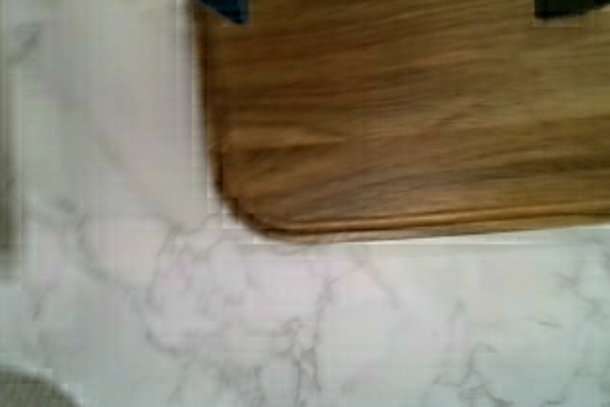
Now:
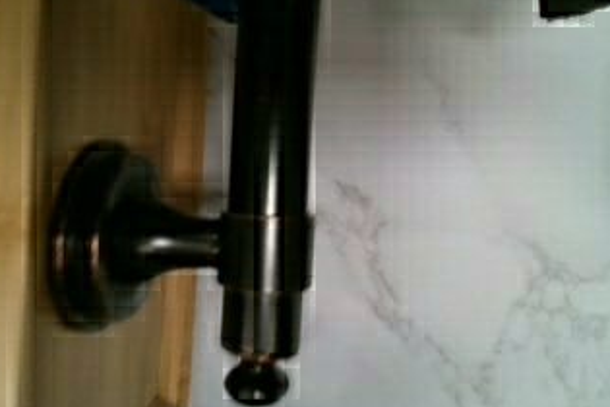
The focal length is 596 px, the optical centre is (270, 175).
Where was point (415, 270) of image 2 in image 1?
[105, 242]
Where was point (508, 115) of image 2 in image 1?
[141, 146]
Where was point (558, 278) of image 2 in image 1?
[180, 232]
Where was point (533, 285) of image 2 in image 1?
[168, 239]
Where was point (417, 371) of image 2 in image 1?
[113, 300]
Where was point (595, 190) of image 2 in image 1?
[190, 180]
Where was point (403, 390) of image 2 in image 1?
[107, 313]
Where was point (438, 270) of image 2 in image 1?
[117, 239]
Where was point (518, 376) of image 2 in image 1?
[167, 292]
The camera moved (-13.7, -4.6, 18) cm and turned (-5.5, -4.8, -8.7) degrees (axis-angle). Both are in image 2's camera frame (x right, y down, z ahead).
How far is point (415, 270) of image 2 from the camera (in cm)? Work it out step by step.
Match in image 1: (105, 242)
Lens distortion: small
With the camera's turn undone = (105, 242) rotated by (5.5, 4.8, 8.7) degrees = (154, 163)
Shift in x = 154 - 415 = -261 px
Pixels from centre = 154 - 270 = -116 px
Depth = (focal length * move right - pixels from centre * move ahead) / shift = (596 * (-13.7) - (-116) * 18) / (-261) = (-8165.2 - (-2088)) / (-261) = -6077.2 / (-261) = 23.3 cm
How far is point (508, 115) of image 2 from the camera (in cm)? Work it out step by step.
Match in image 1: (141, 146)
Lens distortion: small
With the camera's turn undone = (141, 146) rotated by (5.5, 4.8, 8.7) degrees = (201, 74)
Shift in x = 201 - 508 = -307 px
Pixels from centre = 201 - 270 = -69 px
Depth = (focal length * move right - pixels from centre * move ahead) / shift = (596 * (-13.7) - (-69) * 18) / (-307) = (-8165.2 - (-1242)) / (-307) = -6923.2 / (-307) = 22.6 cm
